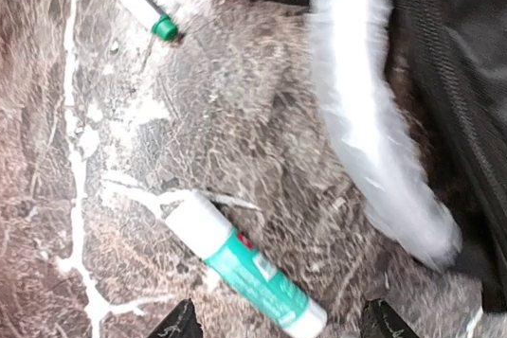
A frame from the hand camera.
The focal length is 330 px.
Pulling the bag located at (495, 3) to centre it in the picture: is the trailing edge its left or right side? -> Right
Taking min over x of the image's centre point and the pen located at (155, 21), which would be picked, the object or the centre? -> The object
